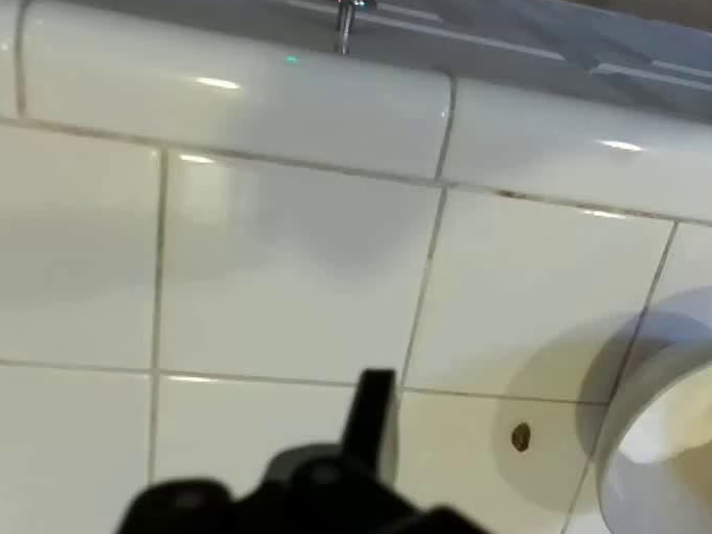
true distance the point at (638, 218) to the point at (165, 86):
20.4 cm
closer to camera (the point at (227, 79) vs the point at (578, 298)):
the point at (227, 79)
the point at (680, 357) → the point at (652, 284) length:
3.9 cm
